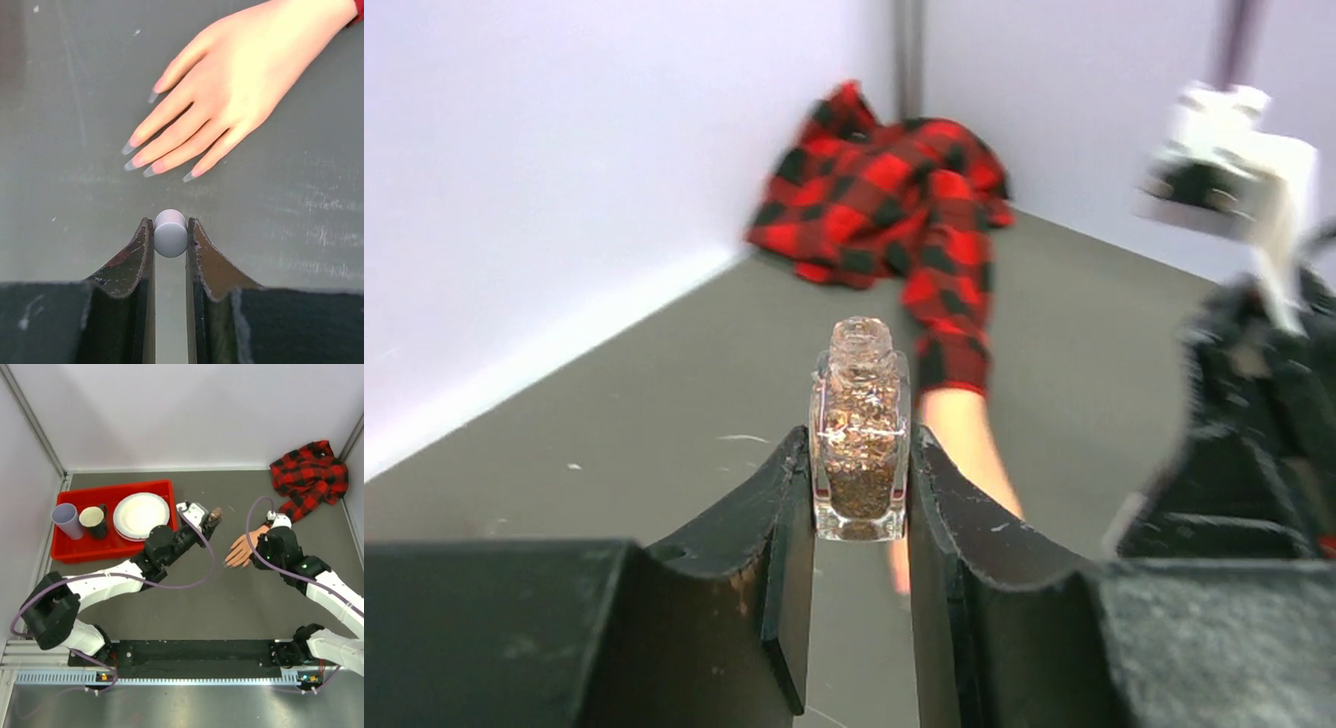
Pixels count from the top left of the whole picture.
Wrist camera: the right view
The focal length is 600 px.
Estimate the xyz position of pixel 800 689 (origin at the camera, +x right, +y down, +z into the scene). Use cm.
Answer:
(-1.0, 5.8, 10.5)

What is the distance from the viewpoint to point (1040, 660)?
1.64 inches

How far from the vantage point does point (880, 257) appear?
2.002ft

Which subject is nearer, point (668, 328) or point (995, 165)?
point (668, 328)

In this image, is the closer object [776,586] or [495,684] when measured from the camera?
[495,684]

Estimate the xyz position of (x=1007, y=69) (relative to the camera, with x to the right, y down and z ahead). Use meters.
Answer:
(0.166, -0.330, 0.655)

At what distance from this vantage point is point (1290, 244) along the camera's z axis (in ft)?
0.570

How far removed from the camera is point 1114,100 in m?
0.588

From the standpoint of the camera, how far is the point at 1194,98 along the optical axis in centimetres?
16.9

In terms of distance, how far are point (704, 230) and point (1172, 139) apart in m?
0.543

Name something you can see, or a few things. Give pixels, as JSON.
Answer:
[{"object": "square glass glitter bottle", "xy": [862, 387]}]

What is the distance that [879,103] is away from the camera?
0.761 meters

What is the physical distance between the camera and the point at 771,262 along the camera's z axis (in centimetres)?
65.7

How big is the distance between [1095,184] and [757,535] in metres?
0.664

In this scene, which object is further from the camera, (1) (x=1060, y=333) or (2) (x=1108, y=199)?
(2) (x=1108, y=199)

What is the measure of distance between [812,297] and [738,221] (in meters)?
0.146

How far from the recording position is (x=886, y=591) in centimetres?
38.3

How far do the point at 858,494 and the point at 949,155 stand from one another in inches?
23.52
